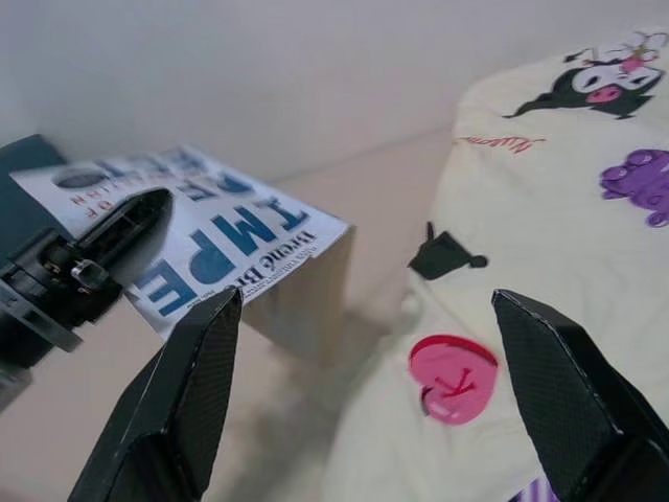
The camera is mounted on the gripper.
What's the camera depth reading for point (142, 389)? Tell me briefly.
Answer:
It's about 0.073 m away.
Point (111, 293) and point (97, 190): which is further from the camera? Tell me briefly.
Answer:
Farther: point (97, 190)
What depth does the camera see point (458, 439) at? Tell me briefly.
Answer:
Somewhere near 0.268 m.
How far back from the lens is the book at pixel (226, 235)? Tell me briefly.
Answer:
0.285 m.
